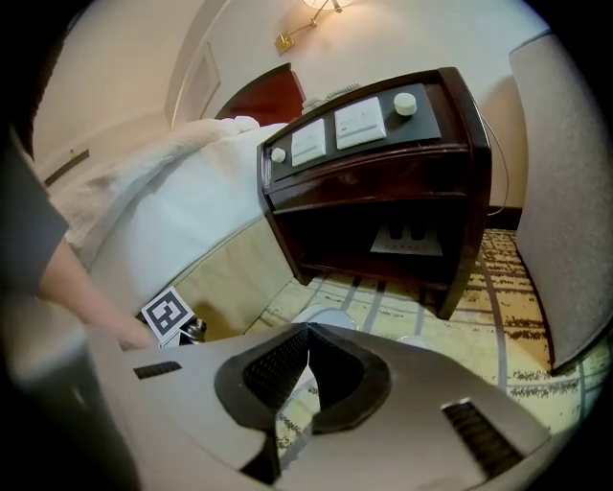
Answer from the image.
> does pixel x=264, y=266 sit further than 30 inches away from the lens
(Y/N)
N.
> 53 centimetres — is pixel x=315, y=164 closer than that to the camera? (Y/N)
Y.
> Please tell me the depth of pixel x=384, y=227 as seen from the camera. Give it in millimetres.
472 millimetres.
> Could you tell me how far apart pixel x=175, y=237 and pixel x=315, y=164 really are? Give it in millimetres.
355 millimetres.
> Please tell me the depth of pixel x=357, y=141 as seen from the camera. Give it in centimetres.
20.3 centimetres.
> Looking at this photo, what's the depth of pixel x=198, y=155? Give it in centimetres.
28.7 centimetres.
